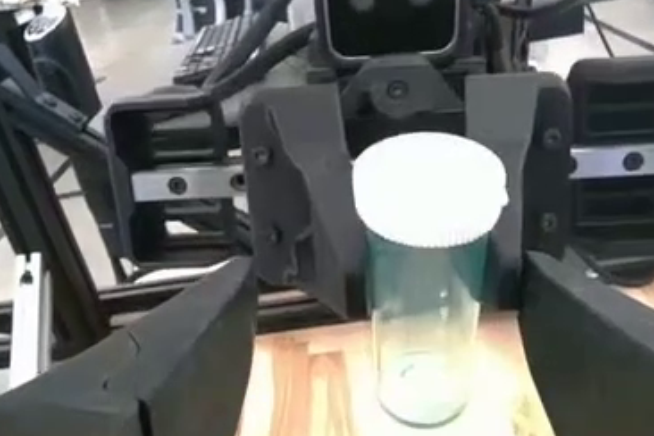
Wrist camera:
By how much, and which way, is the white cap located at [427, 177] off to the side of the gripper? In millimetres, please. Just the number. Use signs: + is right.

5

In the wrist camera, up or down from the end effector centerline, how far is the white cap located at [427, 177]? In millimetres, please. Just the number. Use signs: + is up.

22

